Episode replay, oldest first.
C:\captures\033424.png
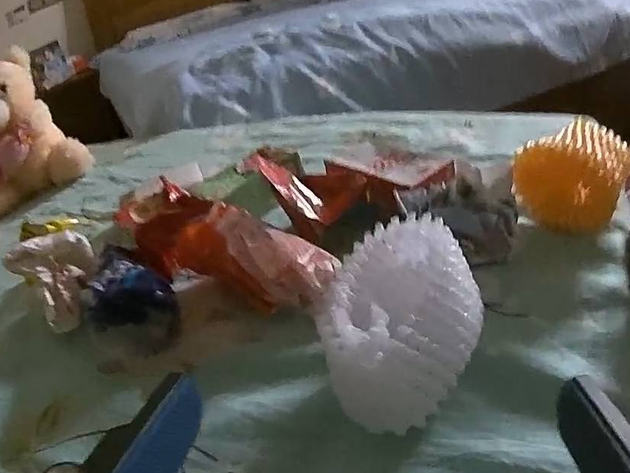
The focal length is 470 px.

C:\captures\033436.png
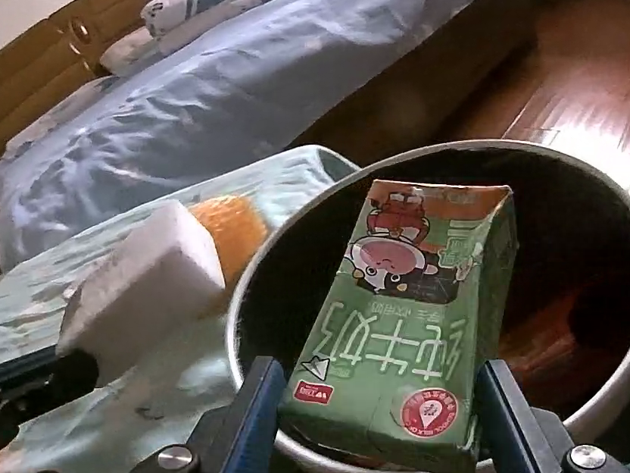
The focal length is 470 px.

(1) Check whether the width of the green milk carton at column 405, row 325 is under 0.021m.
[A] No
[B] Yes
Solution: A
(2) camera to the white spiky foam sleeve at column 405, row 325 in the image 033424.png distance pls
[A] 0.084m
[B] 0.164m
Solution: B
